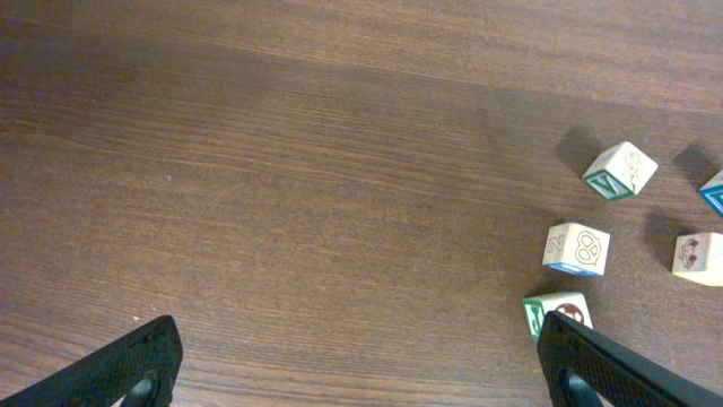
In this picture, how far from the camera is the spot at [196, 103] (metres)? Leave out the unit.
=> 0.31
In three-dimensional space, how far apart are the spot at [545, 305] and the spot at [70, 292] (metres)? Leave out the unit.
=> 0.34
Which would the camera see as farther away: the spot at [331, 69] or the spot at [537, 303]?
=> spot at [331, 69]
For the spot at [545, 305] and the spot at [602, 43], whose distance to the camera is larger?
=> spot at [602, 43]
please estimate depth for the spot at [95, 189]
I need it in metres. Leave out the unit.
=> 0.29
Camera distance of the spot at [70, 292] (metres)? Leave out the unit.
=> 0.27
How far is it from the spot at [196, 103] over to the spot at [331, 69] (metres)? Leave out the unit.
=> 0.12
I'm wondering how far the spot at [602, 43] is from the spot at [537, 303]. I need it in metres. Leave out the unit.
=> 0.25
